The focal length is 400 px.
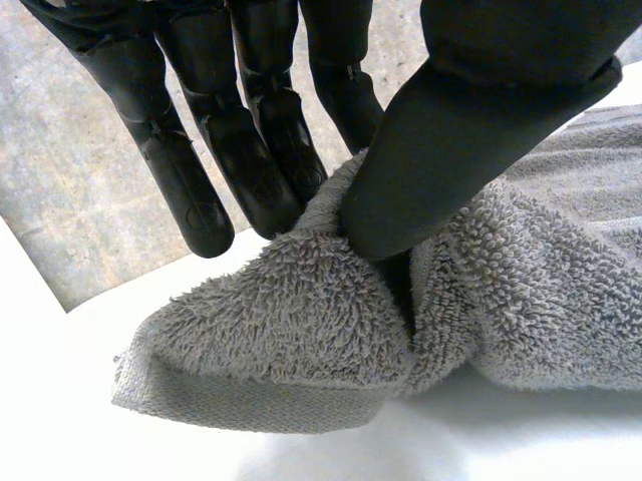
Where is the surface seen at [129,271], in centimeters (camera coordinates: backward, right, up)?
(-67.0, -32.8, -4.7)

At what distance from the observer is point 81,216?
63.3 centimetres

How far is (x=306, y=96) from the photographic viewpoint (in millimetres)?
680

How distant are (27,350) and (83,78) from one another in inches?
15.69

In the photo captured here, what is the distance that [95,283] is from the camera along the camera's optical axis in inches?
26.02

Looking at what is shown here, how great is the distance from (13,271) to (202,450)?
524 mm

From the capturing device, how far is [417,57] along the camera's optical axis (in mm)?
714

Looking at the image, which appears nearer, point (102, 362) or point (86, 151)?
point (102, 362)

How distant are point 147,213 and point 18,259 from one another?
194mm

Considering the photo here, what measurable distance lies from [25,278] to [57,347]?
0.17 meters

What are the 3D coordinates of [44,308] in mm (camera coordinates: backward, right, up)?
(-594, -422, -98)

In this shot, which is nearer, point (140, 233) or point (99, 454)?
point (99, 454)

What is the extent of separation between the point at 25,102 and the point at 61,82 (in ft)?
0.19

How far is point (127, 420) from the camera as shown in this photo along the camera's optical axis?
0.27 m

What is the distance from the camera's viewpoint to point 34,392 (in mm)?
383

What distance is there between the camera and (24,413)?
1.140 ft

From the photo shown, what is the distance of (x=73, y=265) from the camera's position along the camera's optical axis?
64.6cm

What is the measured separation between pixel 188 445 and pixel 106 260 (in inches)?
20.81

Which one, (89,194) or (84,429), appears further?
(89,194)

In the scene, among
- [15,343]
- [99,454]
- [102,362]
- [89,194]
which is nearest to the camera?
[99,454]

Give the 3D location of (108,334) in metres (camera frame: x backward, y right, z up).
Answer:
(-0.451, -0.246, -0.104)

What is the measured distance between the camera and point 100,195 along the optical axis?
63.2 cm

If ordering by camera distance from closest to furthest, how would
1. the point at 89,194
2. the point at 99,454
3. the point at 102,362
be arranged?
the point at 99,454
the point at 102,362
the point at 89,194
